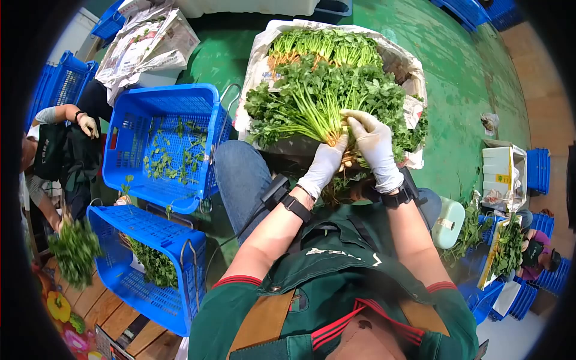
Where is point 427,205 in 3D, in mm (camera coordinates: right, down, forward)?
(337, 52, 401)

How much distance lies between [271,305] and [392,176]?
0.868ft

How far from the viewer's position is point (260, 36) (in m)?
0.45

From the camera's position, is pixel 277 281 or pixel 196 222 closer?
pixel 277 281

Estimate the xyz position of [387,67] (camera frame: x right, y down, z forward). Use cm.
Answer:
(36.2, -49.0, 58.7)

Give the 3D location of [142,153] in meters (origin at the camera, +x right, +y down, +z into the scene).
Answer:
(-0.890, -0.185, 0.750)

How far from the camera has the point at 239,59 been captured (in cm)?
75.9

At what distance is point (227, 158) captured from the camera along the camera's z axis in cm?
35.2

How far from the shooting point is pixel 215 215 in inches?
32.43

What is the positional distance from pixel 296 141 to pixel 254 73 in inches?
9.29

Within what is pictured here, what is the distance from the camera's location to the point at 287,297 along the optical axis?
0.17 m

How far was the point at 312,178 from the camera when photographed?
35.7 centimetres

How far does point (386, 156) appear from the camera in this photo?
279 millimetres

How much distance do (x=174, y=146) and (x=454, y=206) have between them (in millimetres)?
1445

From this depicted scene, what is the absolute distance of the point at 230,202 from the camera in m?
0.37

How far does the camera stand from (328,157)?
1.191ft

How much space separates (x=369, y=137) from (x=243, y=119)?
346mm

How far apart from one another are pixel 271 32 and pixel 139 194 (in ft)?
2.68

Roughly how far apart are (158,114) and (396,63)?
1.16m
